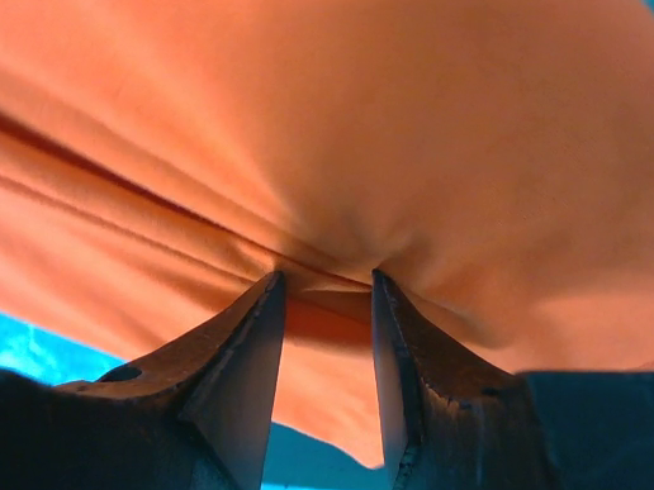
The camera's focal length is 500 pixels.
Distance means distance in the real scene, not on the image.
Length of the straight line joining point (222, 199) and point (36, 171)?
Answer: 5.0cm
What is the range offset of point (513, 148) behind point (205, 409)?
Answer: 2.7cm
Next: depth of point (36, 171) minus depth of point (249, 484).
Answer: 2.6cm
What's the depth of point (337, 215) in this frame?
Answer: 12.3cm
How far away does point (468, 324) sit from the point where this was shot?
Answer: 14.6cm
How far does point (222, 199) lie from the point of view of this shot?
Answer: 12.9cm
